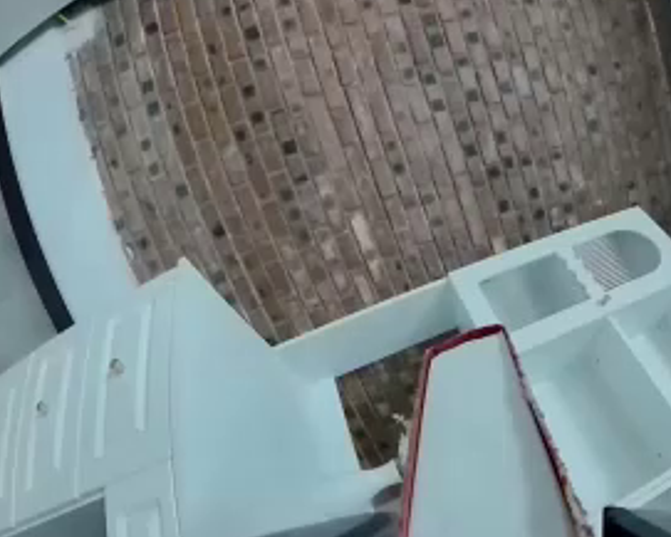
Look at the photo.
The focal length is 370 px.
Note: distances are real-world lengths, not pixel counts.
<question>How long would a straight line from the spot at pixel (x=172, y=357) to the spot at pixel (x=422, y=82) be?</question>
<answer>106.8 cm</answer>
<question>How long would a straight line from the spot at pixel (x=427, y=263) to the spot at pixel (x=278, y=327) be?</question>
<answer>55.4 cm</answer>
<question>How long would a straight line from the spot at pixel (x=640, y=33) to the spot at pixel (x=588, y=389) be?</question>
<answer>145.1 cm</answer>
<question>Is the spot at pixel (x=588, y=389) nearer than 60 cm to the camera or not? Yes or no?</question>
<answer>No</answer>
